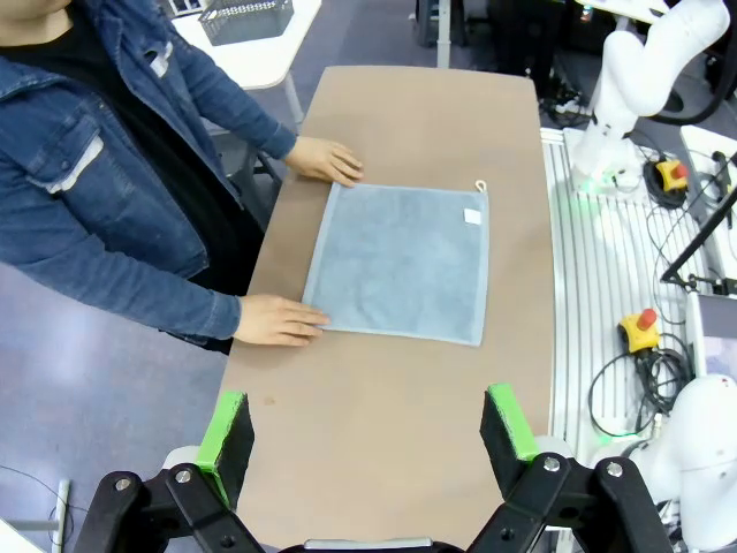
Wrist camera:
What distance separates pixel x=545, y=119 from the camera?
a) 209.3 centimeters
b) 296.3 centimeters
Answer: a
I'd like the distance from the camera to pixel x=153, y=15.
a) 169.3 centimeters
b) 311.6 centimeters
c) 50.0 centimeters
d) 92.0 centimeters
Answer: c
Is pixel x=159, y=346 set back farther from the camera than pixel x=679, y=388?
a) Yes
b) No
Answer: a
